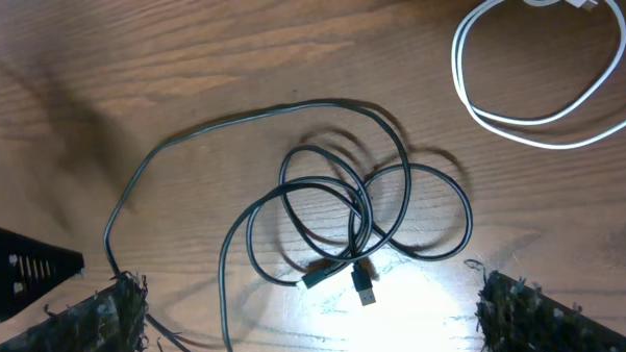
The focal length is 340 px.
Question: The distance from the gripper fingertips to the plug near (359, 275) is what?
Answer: 0.215 m.

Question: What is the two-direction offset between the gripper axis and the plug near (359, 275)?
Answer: 0.048 m right, 0.125 m down.

